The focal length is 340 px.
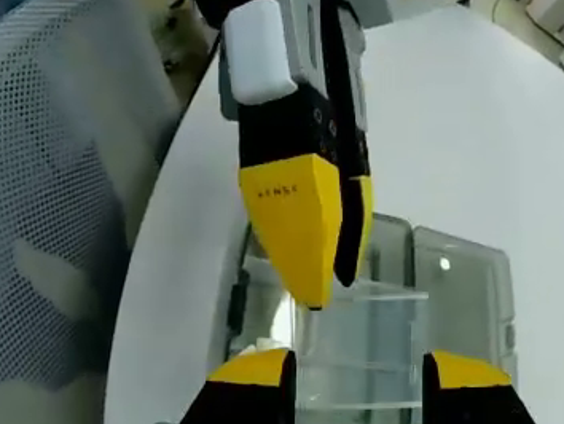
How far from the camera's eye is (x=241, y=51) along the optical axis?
0.294 feet

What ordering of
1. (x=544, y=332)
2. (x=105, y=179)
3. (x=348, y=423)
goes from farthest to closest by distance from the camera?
(x=544, y=332) → (x=105, y=179) → (x=348, y=423)

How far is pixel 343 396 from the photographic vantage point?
0.702ft

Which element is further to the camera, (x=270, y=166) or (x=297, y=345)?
(x=297, y=345)

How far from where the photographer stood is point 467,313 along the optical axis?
23.6 centimetres

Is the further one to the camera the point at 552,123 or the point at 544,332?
the point at 552,123

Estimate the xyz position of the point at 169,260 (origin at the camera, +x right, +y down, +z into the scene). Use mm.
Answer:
(-83, 35, 235)

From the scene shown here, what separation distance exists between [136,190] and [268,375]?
8.67 inches

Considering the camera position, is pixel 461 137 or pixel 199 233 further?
pixel 461 137

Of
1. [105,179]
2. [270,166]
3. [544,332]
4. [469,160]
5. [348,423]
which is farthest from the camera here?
[469,160]

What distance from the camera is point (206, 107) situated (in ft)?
0.979

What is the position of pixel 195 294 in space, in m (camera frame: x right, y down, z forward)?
(-0.063, 0.057, 0.229)

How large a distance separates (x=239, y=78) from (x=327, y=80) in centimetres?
6.0

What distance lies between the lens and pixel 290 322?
0.764 feet

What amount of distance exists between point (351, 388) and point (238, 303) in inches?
4.19

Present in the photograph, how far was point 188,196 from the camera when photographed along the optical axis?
0.850ft

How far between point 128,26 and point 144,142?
9.8 cm

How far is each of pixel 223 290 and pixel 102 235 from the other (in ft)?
0.352

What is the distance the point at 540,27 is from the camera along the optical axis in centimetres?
293.6

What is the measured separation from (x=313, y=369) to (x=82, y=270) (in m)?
0.185

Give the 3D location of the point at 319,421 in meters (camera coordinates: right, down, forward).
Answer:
(0.018, 0.146, 0.203)

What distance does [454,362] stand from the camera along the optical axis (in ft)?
0.281

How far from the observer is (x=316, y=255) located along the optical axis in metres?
0.101
